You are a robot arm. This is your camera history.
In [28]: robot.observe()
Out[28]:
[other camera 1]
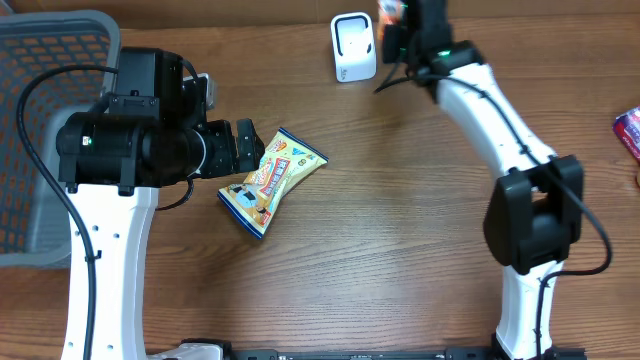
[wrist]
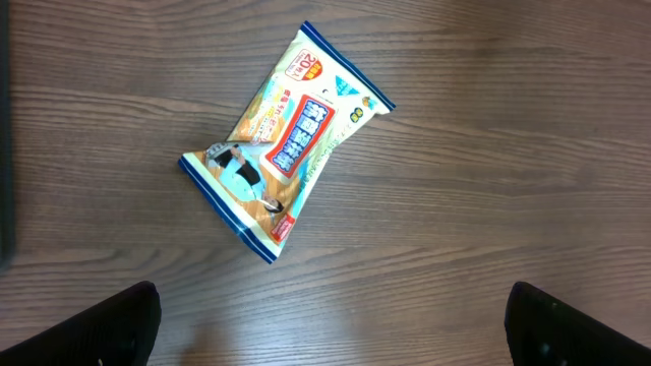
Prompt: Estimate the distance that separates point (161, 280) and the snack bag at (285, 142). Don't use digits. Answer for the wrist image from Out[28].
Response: two hundred three millimetres

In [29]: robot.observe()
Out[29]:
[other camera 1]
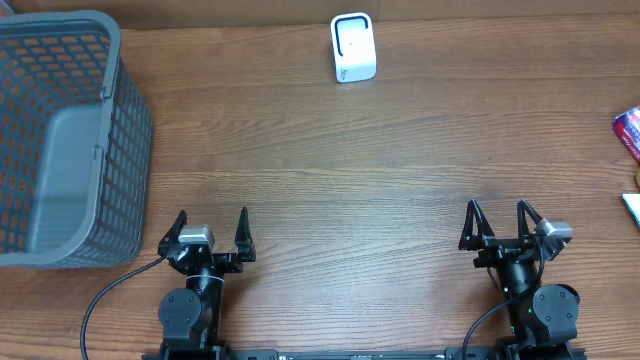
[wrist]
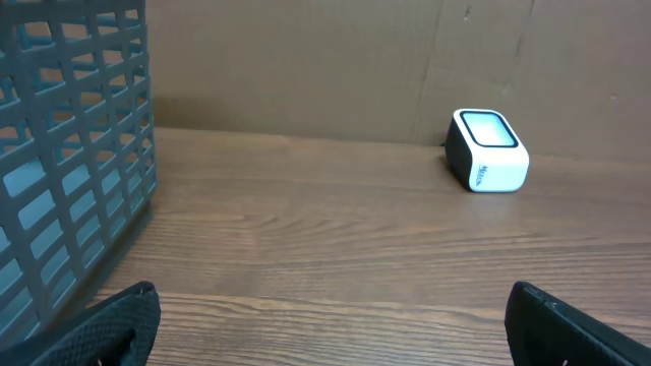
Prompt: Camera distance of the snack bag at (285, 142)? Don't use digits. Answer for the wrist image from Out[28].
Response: three hundred forty-nine millimetres

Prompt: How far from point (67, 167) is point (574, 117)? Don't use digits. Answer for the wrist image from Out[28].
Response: six hundred forty-five millimetres

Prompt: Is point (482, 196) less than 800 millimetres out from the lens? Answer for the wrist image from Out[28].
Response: yes

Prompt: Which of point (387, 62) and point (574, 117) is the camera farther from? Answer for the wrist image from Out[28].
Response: point (574, 117)

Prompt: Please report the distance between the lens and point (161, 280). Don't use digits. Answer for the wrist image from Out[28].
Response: three hundred sixty millimetres

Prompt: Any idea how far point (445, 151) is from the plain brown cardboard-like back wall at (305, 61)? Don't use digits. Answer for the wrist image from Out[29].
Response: three hundred millimetres

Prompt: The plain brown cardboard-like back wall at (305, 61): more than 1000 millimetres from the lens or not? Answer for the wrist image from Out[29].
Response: no

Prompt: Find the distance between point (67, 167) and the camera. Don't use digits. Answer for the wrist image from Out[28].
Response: three hundred thirty millimetres

